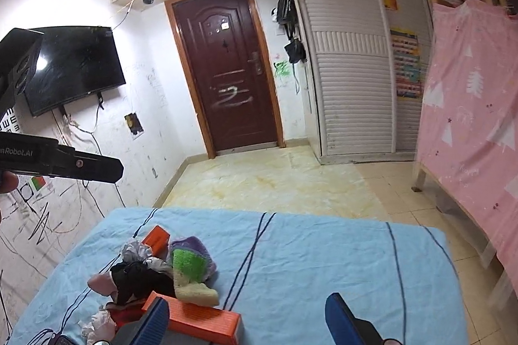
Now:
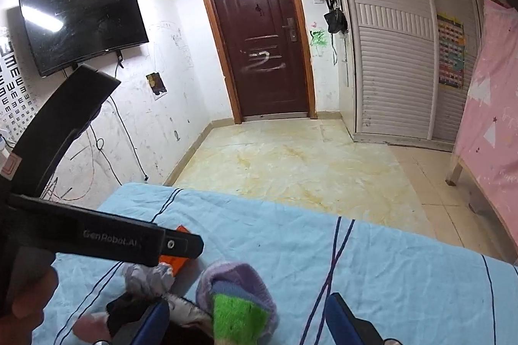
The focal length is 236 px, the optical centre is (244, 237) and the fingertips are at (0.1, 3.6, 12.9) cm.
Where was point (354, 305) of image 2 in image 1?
[269, 261]
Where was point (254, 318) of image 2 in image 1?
[197, 262]
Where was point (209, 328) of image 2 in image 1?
[172, 272]
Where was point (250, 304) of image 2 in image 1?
[194, 254]
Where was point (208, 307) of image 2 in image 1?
[171, 261]
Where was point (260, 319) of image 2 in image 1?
[201, 264]
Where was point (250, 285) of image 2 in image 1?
[195, 247]
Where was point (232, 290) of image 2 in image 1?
[184, 248]
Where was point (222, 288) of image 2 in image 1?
[178, 247]
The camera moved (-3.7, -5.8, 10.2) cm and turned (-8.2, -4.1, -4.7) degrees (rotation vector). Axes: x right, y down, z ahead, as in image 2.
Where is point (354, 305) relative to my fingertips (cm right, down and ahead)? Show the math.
In image 1: (269, 261)
Lens distortion: too large to triangulate
Depth ≈ 15.7 cm
Right of the camera ≈ 8.2 cm
Down from the camera ≈ 5.1 cm
Offset = (right, down, depth) − fingertips = (8.2, 5.1, 15.7) − (0.1, 3.6, 12.9) = (8.1, 1.5, 2.8) cm
Between the fingers? no
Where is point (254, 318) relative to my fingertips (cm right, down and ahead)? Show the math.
In image 1: (197, 262)
Lens distortion: small
Corrected for the turn = (197, 262) rotated by (8.2, 4.1, 4.7) degrees = (214, 225)
Shift in y = 225 − 318 = -93 px
Pixels from centre = 225 − 237 = -12 px
Depth = (focal length × move down − pixels from centre × move ahead) / shift = (236 × (-5.8) − (-12) × 10.2) / (-93) = (-1368.8 − (-122.4)) / (-93) = -1246.4 / (-93) = 13.4 cm
Right of the camera ≈ 0.6 cm
Down from the camera ≈ 4.8 cm
Offset = (right, down, depth) − fingertips = (0.6, 4.8, 13.4) − (0.1, 3.6, 12.9) = (0.5, 1.2, 0.5) cm
Between the fingers? maybe
